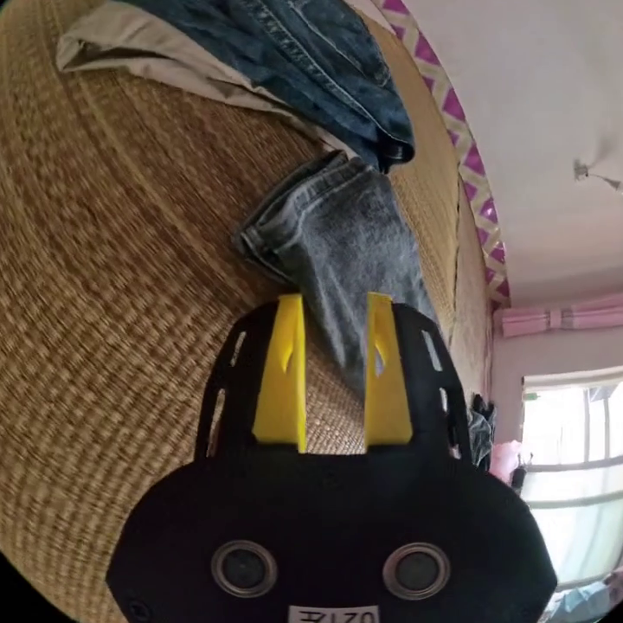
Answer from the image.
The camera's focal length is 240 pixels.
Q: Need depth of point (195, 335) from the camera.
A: Around 15.6 centimeters.
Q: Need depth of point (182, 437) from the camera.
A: Around 13.9 centimeters.
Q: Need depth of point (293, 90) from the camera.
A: Around 18.5 centimeters.
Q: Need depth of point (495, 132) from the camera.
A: Around 117.4 centimeters.
